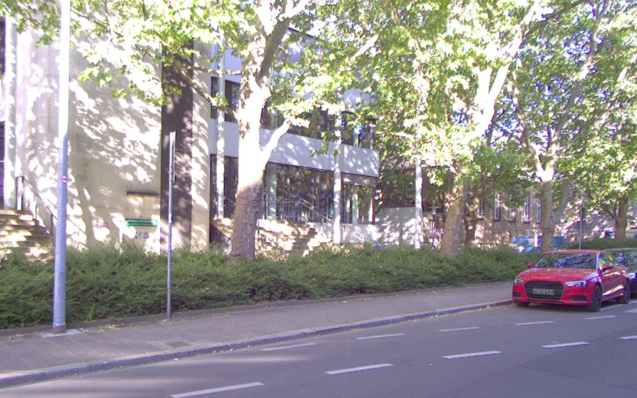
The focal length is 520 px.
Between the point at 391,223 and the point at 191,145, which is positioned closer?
the point at 191,145

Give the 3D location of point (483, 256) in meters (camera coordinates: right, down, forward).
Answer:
(5.43, 1.88, 18.39)

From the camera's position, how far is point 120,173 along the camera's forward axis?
16.9m

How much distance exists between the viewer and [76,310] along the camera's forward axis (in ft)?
26.5

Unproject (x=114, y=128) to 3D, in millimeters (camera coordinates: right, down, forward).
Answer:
(-6771, -2267, 16789)

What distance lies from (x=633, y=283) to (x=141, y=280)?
13.0 meters

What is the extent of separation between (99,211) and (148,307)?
28.3 ft

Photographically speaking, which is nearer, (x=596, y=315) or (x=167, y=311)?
(x=167, y=311)

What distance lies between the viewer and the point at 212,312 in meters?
9.69

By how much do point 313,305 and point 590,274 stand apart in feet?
21.5

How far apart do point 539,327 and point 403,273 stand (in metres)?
5.02

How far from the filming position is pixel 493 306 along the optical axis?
44.2ft

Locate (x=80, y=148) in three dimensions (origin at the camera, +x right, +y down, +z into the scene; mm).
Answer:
(-7546, -1569, 15886)

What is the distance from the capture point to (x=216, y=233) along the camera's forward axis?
20.6 meters

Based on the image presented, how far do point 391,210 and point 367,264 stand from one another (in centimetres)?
3166

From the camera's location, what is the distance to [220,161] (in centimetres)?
2126

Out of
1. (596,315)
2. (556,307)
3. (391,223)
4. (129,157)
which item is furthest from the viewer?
(391,223)

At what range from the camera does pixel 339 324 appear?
9.40m

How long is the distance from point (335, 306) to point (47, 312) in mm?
6014

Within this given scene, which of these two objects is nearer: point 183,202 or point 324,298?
point 324,298

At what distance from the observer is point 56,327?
7.32 metres

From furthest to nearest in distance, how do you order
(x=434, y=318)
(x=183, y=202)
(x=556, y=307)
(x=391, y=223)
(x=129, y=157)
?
(x=391, y=223), (x=183, y=202), (x=129, y=157), (x=556, y=307), (x=434, y=318)

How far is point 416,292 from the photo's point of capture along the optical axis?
14637 millimetres
